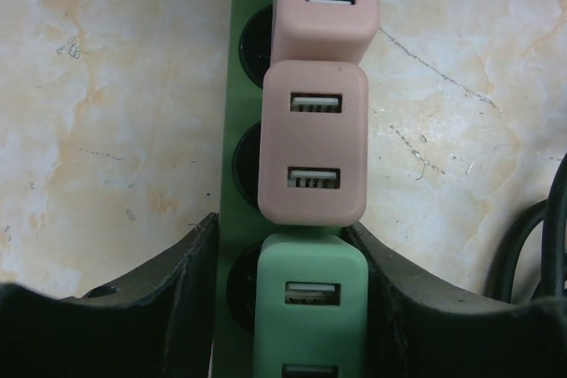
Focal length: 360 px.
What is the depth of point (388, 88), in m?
0.167
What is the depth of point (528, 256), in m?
0.156
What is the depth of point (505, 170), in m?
0.161
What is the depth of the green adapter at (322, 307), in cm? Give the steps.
Actual size ≈ 2.5 cm
Edge pixels: (256, 305), (366, 309)
Size in the image = sqrt((366 - 256)^2 + (309 - 305)^2) = 110 px
Distance = focal length * actual size / size in the image = 360 * 2.5 / 110 = 8.2 cm
